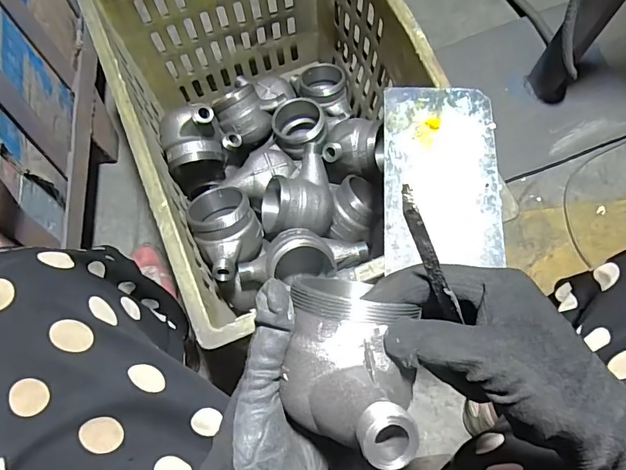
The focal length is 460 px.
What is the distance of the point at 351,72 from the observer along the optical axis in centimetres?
82.1

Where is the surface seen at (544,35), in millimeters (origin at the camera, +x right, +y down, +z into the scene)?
(450, -387, 903)

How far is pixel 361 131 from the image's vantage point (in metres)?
0.668

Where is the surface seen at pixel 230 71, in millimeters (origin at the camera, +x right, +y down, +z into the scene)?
(-156, -310, 880)

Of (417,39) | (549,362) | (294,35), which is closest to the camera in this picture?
(549,362)

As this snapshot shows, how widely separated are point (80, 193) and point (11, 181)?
19.3 centimetres

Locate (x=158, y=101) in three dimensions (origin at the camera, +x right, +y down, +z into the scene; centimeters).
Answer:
(-28.8, -24.7, 86.5)

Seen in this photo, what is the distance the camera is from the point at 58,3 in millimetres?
765

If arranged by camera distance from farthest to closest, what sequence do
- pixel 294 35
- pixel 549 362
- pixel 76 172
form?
pixel 294 35 > pixel 76 172 > pixel 549 362

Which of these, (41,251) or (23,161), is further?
(23,161)

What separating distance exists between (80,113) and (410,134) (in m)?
0.589

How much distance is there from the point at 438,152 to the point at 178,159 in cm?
36.7

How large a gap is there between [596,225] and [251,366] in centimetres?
77.9

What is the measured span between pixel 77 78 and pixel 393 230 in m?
0.638

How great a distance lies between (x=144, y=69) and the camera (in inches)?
31.46

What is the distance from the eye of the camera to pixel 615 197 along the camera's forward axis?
2.736 feet

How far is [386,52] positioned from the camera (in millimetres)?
663

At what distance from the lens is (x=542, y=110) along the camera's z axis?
87.0 centimetres

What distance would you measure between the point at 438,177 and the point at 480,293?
0.278 m

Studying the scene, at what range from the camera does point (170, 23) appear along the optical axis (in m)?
0.737

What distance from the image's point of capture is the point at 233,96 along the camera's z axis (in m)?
0.749

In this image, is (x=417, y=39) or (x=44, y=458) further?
(x=417, y=39)

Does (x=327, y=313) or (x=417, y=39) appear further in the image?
(x=417, y=39)
